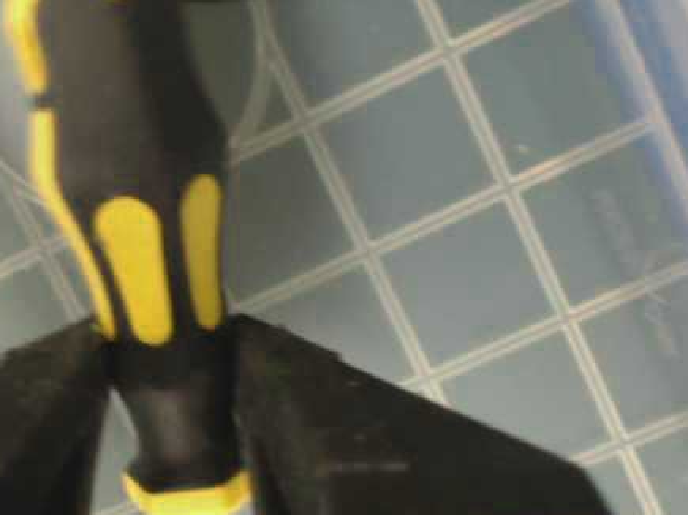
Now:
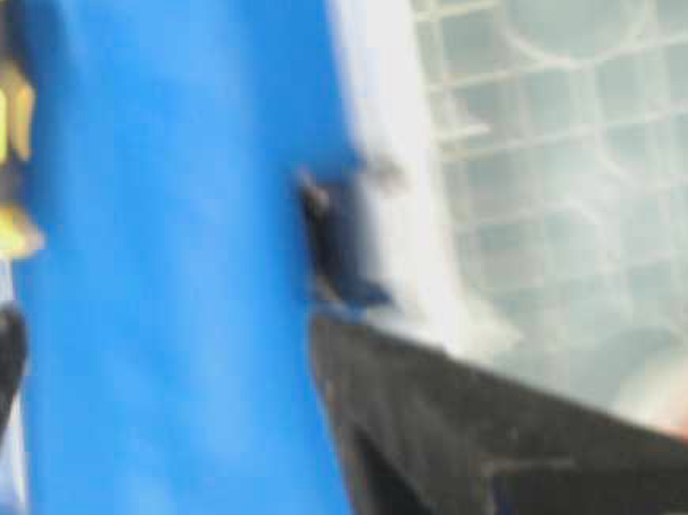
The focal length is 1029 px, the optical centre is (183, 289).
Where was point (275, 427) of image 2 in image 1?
out of view
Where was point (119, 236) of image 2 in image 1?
out of view
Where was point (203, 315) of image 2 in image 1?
out of view
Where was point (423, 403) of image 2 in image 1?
on the gripper
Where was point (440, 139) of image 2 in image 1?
out of view
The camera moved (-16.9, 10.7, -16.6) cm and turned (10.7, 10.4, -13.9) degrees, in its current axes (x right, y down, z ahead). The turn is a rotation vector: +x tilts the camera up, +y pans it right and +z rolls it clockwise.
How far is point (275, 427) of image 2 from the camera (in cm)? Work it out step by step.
Same point in image 1: out of view, so can't triangulate
Depth ≈ 33.8 cm
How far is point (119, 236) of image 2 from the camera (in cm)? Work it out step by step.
Same point in image 1: out of view, so can't triangulate
Depth ≈ 33.7 cm
